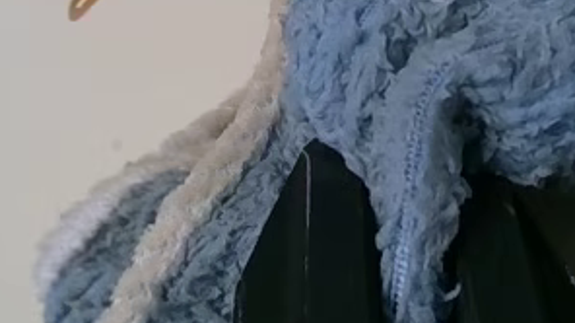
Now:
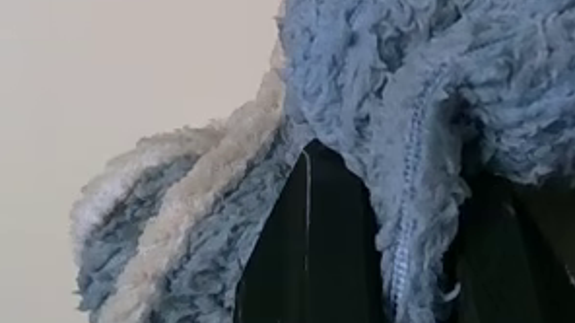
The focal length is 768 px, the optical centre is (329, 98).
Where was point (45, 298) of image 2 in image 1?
out of view
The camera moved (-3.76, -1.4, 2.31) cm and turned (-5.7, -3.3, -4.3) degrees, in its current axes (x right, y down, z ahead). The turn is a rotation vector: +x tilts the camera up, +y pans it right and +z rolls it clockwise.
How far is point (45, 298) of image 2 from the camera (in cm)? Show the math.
Match in image 1: out of view, so can't triangulate
Depth by eye ~ 17.3 cm
